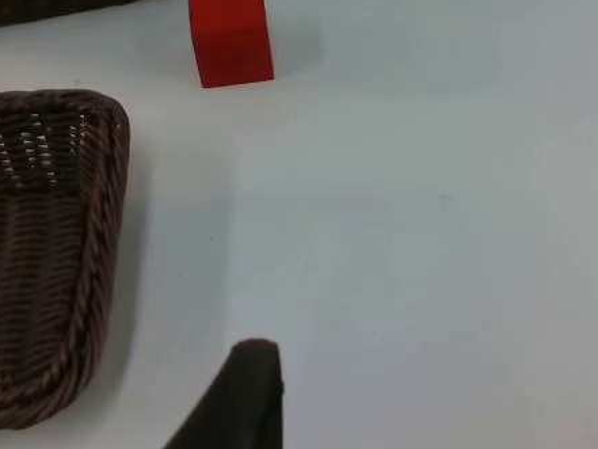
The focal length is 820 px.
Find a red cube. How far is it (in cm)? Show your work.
Position in the image: (228, 34)
Edges: (191, 38), (268, 28)
Size in the image = √((268 − 191)² + (38 − 28)²) = 78 px
Actual size ≈ 4.9 cm
Distance from the camera = focal length × actual size / size in the image = 820 × 4.9 / 78 = 51.5 cm
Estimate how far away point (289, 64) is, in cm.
56.9
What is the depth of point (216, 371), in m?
0.423
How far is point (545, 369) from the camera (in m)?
0.415
